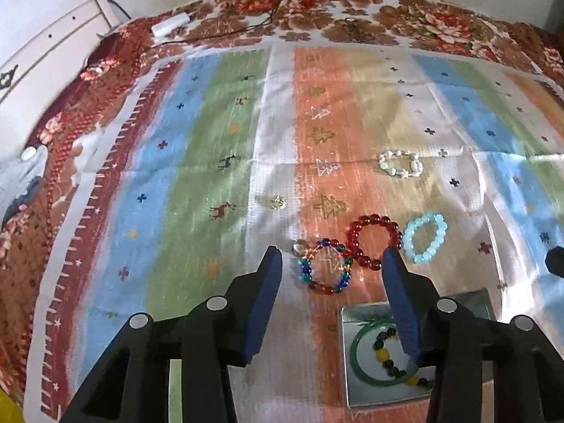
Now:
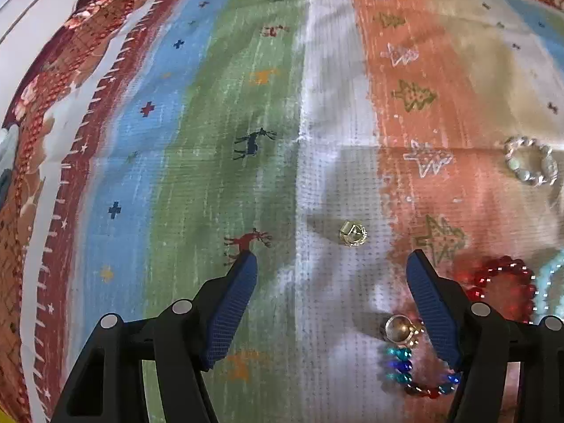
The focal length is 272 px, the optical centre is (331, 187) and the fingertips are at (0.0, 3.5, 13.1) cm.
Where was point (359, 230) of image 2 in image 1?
[281, 201]
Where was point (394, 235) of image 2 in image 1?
[301, 204]
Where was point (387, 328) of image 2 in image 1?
[295, 248]
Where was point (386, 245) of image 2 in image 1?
[296, 208]
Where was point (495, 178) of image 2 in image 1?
[370, 174]
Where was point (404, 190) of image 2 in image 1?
[308, 182]
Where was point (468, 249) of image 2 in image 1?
[348, 211]
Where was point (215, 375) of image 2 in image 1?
[198, 275]
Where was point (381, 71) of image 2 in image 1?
[304, 123]
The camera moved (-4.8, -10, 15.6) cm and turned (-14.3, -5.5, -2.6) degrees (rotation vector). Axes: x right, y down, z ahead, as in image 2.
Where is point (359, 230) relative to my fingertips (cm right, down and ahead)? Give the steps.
In image 1: (281, 201)
Lens distortion: small
Corrected for the turn = (281, 201) rotated by (14.3, 5.5, 2.6) degrees = (308, 131)
Parallax in y = 131 - 230 = -99 px
Pixels from centre = 131 - 187 = -56 px
Depth = (focal length * move down - pixels from centre * move ahead) / parallax = (272 * (-10) - (-56) * 15.6) / (-99) = (-2720 - (-873.6)) / (-99) = -1846.4 / (-99) = 18.7 cm
Right of the camera = (x - centre x) * depth / focal length = (359 - 331) * 18.7 / 272 = 1.9 cm
Down from the camera = (y - centre y) * depth / focal length = (230 - 187) * 18.7 / 272 = 3.0 cm
From the fingertips = (right, down, depth) - fingertips = (1.9, 3.0, 18.7) - (0.0, 3.5, 13.1) = (1.9, -0.5, 5.6) cm
Is that point where the fingertips would close? no
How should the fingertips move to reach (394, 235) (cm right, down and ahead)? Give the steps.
In image 1: (301, 204)
Lens distortion: small
Corrected for the turn = (301, 204) rotated by (14.3, 5.5, 2.6) degrees = (328, 135)
Parallax in y = 135 - 235 = -100 px
Pixels from centre = 135 - 187 = -52 px
Depth = (focal length * move down - pixels from centre * move ahead) / parallax = (272 * (-10) - (-52) * 15.6) / (-100) = (-2720 - (-811.2)) / (-100) = -1908.8 / (-100) = 19.1 cm
Right of the camera: about 4.6 cm
Down from the camera: about 3.4 cm
From the fingertips = (right, down, depth) - fingertips = (4.6, 3.4, 19.1) - (0.0, 3.5, 13.1) = (4.6, -0.1, 6.0) cm
Is that point where the fingertips would close? no
